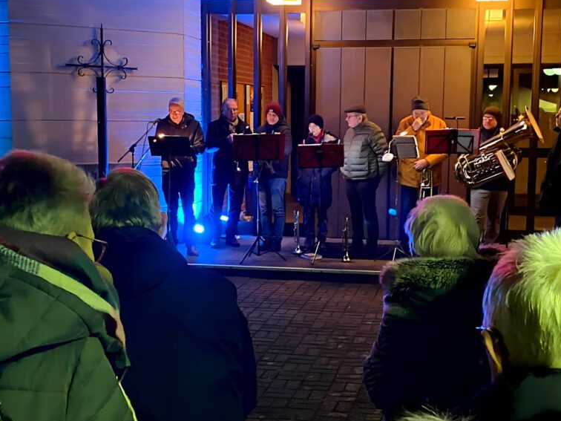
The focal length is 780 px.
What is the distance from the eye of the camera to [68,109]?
10.4 metres

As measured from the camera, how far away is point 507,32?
10968 millimetres

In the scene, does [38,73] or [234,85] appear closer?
[38,73]

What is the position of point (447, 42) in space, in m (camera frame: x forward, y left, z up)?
(11.30, -2.44, 2.45)

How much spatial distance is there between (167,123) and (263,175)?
1453 millimetres

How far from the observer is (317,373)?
20.4 ft

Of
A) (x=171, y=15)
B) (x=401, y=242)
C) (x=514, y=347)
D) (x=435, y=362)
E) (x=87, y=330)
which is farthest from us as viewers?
(x=171, y=15)

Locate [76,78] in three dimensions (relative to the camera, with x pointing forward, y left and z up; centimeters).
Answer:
(1045, 273, 177)

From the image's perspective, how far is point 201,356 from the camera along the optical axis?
2.74m

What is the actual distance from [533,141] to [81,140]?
6.46 m

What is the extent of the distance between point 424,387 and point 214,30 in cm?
1057

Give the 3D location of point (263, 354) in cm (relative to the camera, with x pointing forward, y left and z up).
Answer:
(670, 15, -125)

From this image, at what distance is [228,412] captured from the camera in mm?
2790

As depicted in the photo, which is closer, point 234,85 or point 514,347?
point 514,347

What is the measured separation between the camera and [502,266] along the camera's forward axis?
1.76 meters

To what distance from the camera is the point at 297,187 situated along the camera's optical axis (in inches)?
429

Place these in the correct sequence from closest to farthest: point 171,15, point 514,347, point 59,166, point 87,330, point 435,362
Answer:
point 514,347
point 87,330
point 59,166
point 435,362
point 171,15

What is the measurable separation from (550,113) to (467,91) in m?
2.65

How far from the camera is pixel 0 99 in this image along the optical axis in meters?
10.2

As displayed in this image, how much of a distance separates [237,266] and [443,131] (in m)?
3.07

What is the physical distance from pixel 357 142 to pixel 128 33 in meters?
3.48

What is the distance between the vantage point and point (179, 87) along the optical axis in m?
11.2
